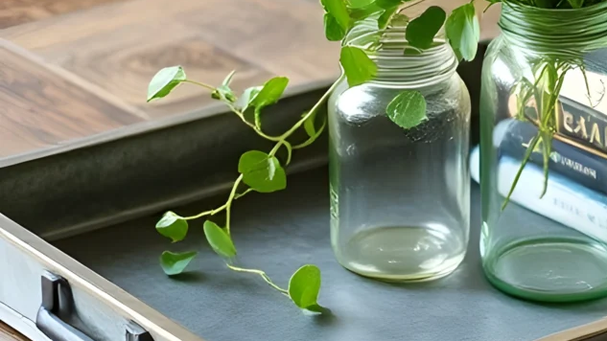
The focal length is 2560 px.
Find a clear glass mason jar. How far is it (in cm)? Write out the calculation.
Location: (522, 143)
Opposite edges: (557, 302), (560, 11)
Apparent span = √((560 - 557)² + (302 - 11)²) = 291 px
True span ≈ 16.7 cm
Depth = focal length · true span / apparent span = 2560 · 16.7 / 291 = 146.9 cm
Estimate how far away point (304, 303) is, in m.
1.434
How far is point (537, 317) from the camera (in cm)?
143.7
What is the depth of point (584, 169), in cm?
149.3
